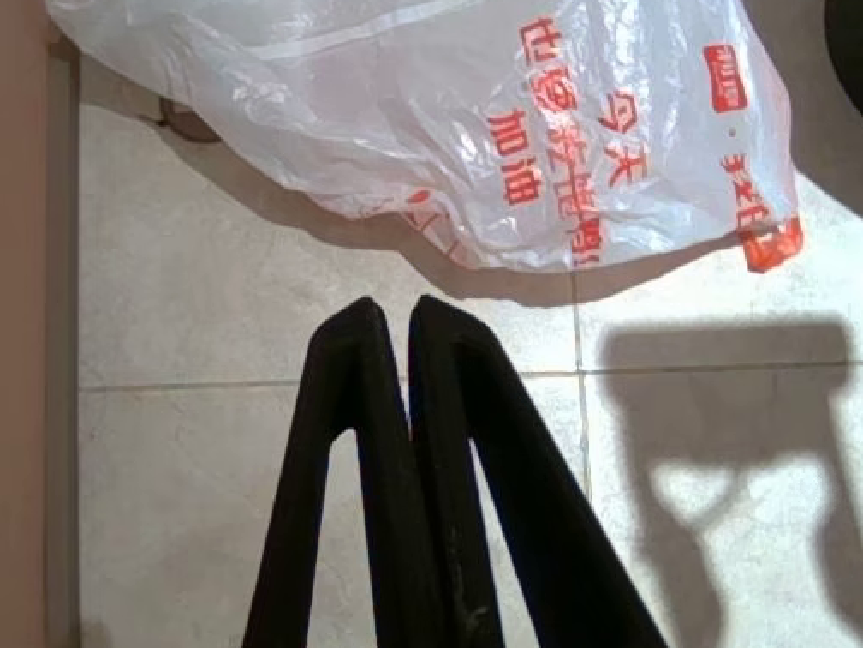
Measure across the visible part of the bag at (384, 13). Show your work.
Actual span ~ 37.8 cm
Opposite edges: (50, 13), (743, 13)
Apparent span = 743 - 50 = 693 px
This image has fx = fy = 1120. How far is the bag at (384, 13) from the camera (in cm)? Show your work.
Distance = focal length * actual span / apparent span = 1120 * 37.8 / 693 = 61.1 cm
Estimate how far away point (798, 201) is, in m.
0.66
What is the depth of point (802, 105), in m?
0.70
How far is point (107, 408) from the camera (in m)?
0.68
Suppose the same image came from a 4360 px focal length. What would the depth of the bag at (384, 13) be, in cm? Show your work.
Distance = focal length * actual span / apparent span = 4360 * 37.8 / 693 = 237.8 cm
